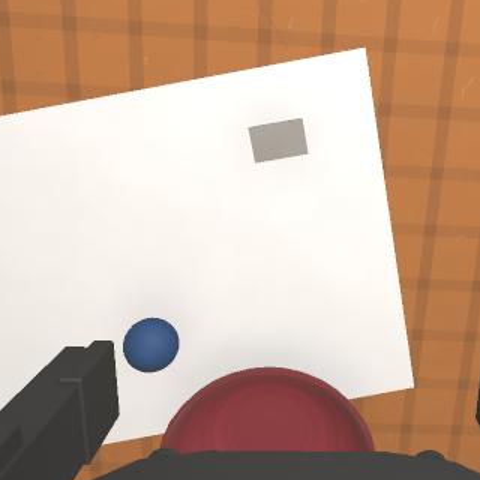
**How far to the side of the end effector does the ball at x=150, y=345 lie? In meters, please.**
From here, 0.115 m left.

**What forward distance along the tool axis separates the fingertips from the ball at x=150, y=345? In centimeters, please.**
Approx. 22.6 cm.

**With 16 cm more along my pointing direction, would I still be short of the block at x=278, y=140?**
Yes.

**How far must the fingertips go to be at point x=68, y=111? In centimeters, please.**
The fingertips are 32.4 cm from point x=68, y=111.

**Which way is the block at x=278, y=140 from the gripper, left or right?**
Easy: left.

